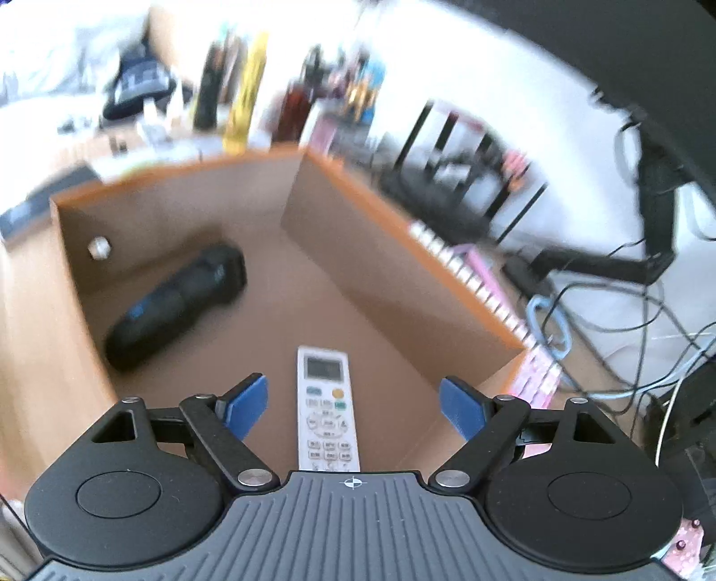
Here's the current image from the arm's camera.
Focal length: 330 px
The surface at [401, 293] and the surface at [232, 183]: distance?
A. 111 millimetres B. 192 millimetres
B
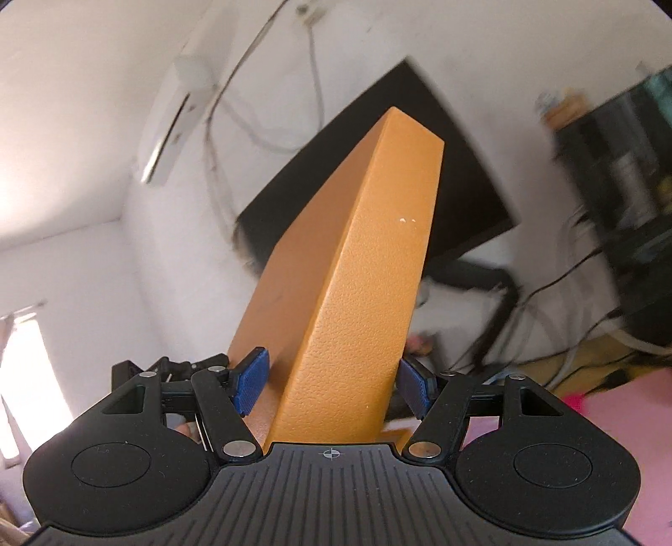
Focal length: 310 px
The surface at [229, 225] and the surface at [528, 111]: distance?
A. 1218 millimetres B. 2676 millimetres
A
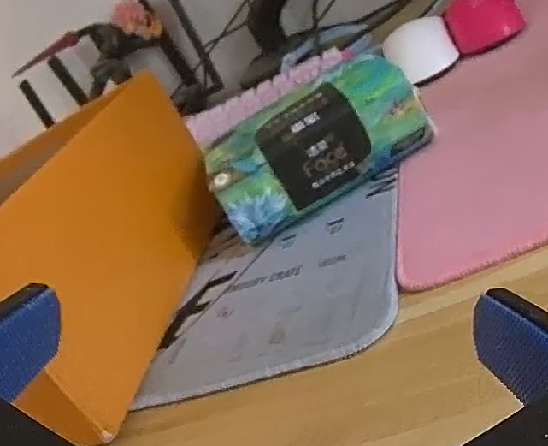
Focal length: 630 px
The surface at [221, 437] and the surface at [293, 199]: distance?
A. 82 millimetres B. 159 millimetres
B
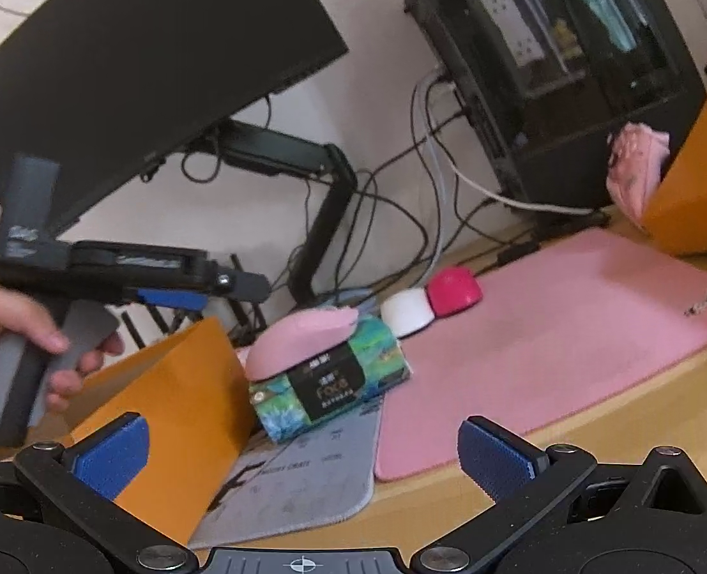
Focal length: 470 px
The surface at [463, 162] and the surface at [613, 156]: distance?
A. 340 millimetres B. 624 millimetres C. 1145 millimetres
A
